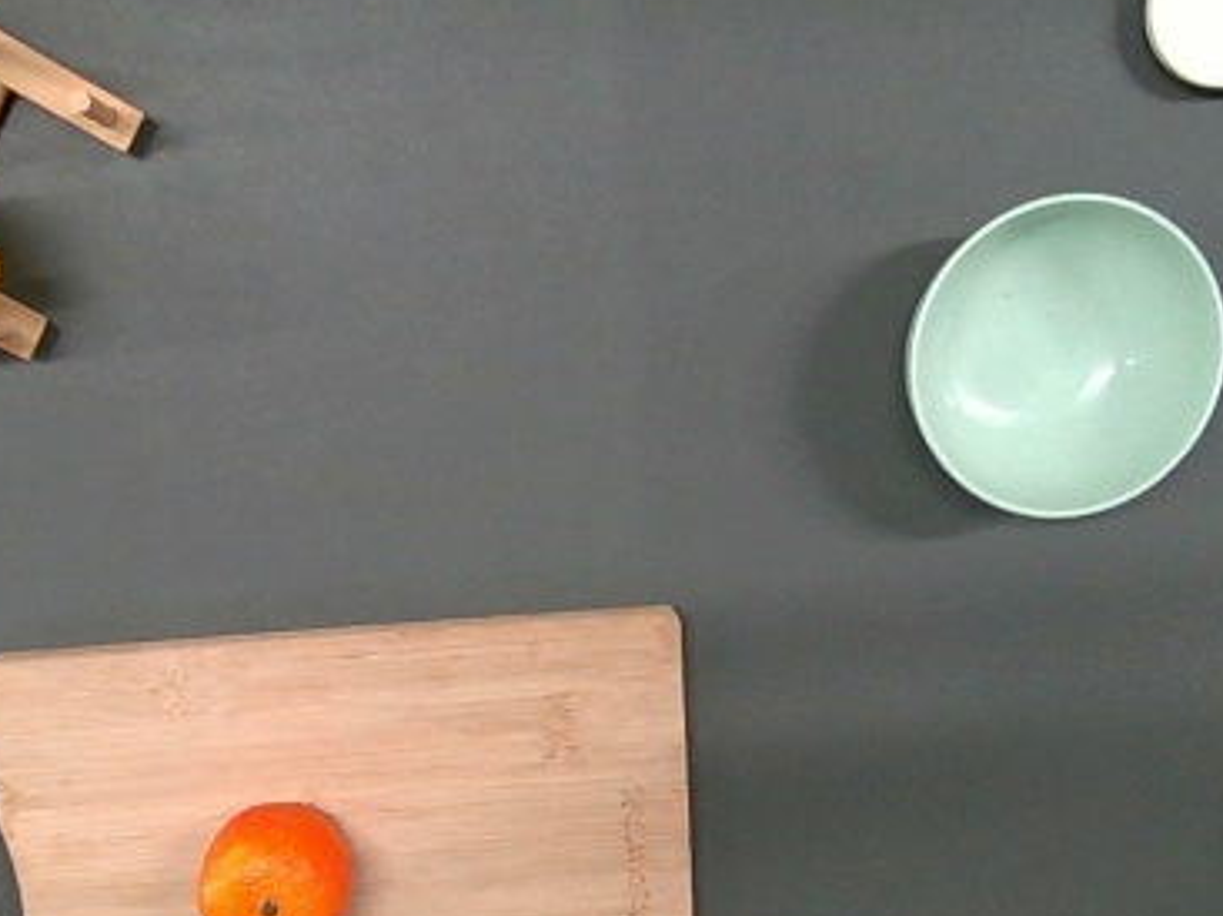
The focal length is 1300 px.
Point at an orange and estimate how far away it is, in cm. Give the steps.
Position in the image: (272, 897)
Edges: (202, 882), (349, 882)
Apparent size = 349 - 202 = 147 px
True size ≈ 6.5 cm
Distance = focal length · true size / apparent size = 1300 · 6.5 / 147 = 57.5 cm
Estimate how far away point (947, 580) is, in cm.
61.4
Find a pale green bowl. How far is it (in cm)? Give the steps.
Position in the image: (1067, 342)
Edges: (951, 473), (1187, 237)
Apparent size = √((1187 - 951)² + (473 - 237)²) = 334 px
True size ≈ 13.5 cm
Distance = focal length · true size / apparent size = 1300 · 13.5 / 334 = 52.5 cm
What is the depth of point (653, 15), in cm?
56.1
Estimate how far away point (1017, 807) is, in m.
0.638
